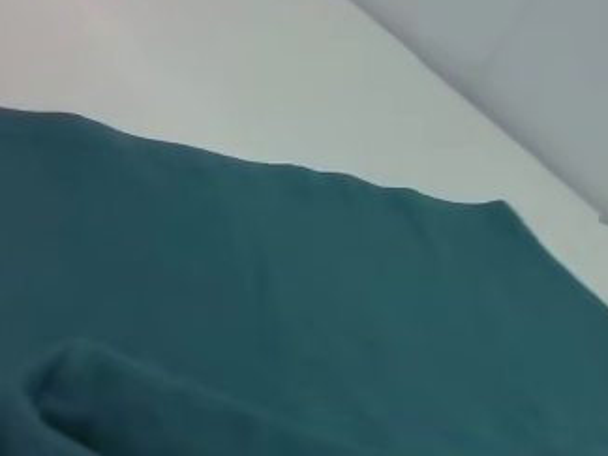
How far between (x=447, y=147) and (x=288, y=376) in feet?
1.55

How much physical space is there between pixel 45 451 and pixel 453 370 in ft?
0.77

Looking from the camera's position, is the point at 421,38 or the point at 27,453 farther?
the point at 421,38

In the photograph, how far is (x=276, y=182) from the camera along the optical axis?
58.3 cm

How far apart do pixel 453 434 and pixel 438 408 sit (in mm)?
17

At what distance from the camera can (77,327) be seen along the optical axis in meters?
0.38

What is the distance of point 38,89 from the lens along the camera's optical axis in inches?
21.57

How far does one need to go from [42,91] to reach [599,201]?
572 millimetres

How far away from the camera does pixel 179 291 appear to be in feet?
1.44

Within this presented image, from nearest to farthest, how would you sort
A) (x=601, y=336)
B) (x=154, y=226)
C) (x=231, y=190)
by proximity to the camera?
1. (x=154, y=226)
2. (x=231, y=190)
3. (x=601, y=336)

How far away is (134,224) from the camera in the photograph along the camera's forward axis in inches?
18.27

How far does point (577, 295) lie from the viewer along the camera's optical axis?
2.186 feet

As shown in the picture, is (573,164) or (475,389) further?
(573,164)

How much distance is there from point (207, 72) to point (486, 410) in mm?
316

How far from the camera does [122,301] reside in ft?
1.35

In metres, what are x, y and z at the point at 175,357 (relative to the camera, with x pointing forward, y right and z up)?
(0.397, -0.044, -0.045)

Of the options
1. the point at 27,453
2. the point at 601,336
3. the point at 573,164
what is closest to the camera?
the point at 27,453

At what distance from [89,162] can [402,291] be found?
0.16 m

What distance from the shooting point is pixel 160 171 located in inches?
20.48

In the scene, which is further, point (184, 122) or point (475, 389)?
point (184, 122)

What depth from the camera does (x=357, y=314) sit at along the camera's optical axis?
1.647ft

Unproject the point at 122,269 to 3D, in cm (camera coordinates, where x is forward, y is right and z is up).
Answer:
(43.1, -6.7, -1.5)

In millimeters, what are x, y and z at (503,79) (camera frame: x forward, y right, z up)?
(1055, 186, 138)
